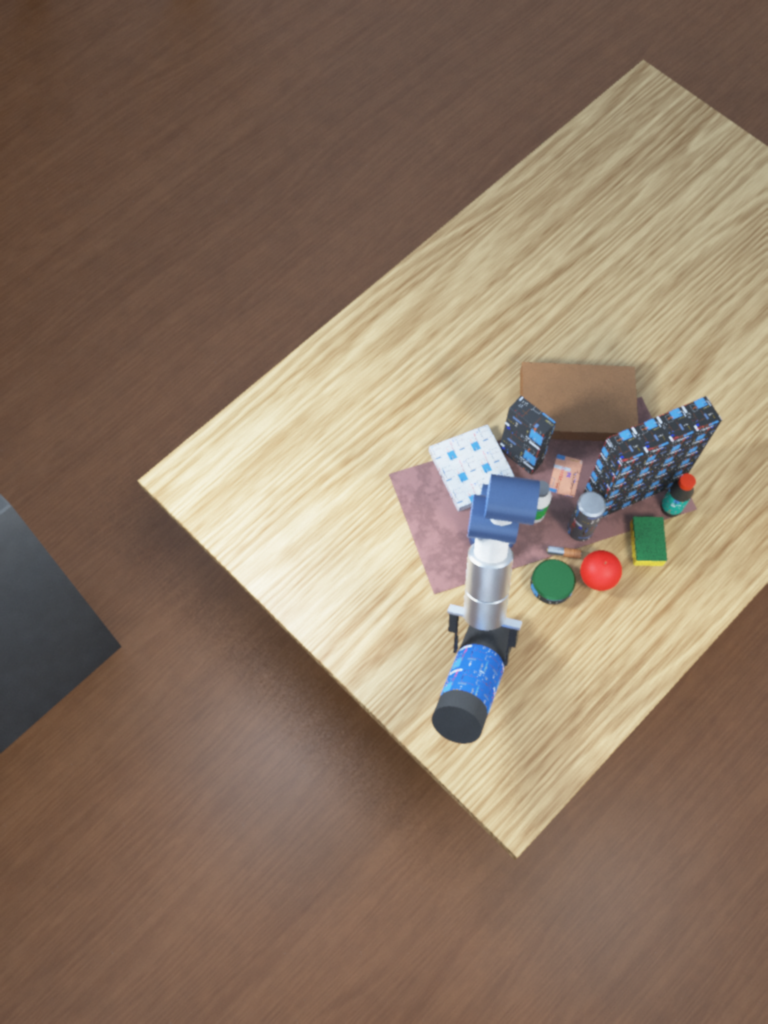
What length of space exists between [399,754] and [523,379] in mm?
997

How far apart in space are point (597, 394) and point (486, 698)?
29.15 inches

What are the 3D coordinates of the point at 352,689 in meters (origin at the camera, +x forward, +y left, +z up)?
(2.035, 0.059, -0.334)

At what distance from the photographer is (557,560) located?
6.898ft

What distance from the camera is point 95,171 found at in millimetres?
3356

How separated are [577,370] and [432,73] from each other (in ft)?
5.619

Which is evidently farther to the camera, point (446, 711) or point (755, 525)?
point (755, 525)

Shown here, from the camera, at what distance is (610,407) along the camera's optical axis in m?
2.229

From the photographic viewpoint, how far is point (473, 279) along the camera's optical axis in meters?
2.398

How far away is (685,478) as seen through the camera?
206.6 centimetres

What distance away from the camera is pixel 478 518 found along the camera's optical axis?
5.606ft

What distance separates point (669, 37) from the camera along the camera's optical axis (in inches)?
141.41

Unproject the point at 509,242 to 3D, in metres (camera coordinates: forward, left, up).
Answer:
(2.437, -0.283, 0.608)

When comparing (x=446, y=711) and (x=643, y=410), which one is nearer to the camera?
(x=446, y=711)

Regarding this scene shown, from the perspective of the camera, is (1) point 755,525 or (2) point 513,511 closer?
(2) point 513,511

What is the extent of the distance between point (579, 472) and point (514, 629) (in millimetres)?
489

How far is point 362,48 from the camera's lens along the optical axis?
3.562m

